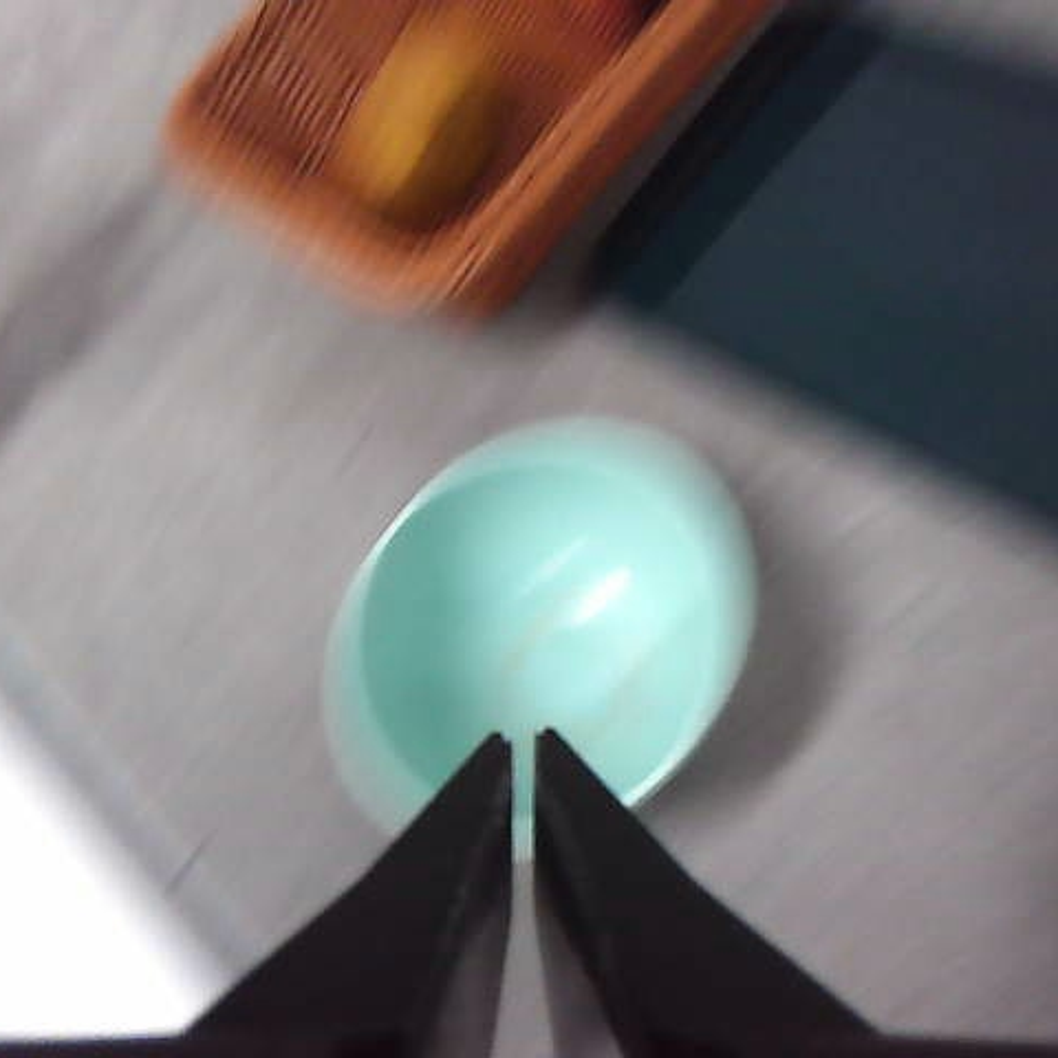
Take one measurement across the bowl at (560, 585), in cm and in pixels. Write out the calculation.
Physical size ≈ 16.8 cm
Edge pixels: (366, 811), (709, 468)
Size in pixels = √((709 - 366)² + (811 - 468)²) = 485 px
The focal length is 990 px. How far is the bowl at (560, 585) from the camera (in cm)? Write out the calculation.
Depth = focal length · physical size / size in pixels = 990 · 16.8 / 485 = 34.3 cm
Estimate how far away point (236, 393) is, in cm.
43.9
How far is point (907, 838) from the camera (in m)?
0.284
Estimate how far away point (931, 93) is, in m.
0.384
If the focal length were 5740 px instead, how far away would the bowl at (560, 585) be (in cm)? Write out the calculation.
Depth = focal length · physical size / size in pixels = 5740 · 16.8 / 485 = 198.8 cm
